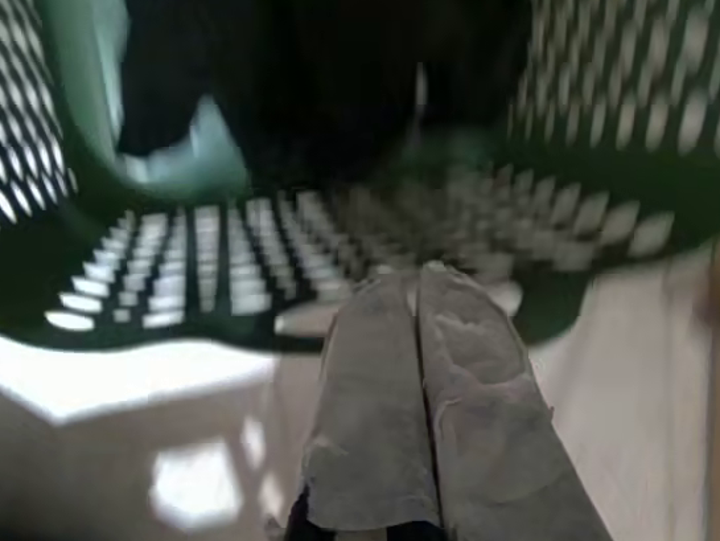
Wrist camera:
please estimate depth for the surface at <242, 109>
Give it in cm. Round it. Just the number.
62
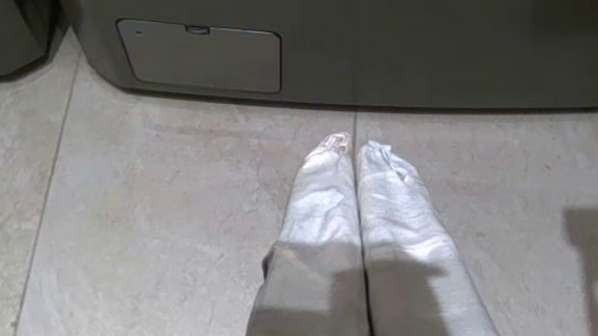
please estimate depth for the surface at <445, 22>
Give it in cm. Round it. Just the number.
64
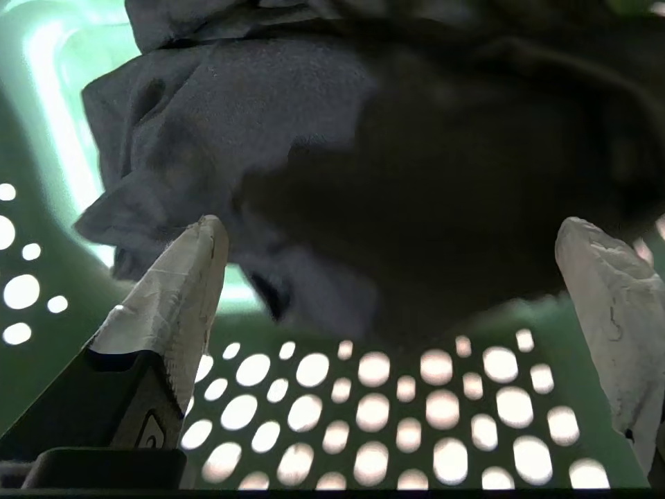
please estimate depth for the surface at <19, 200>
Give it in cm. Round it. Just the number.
29
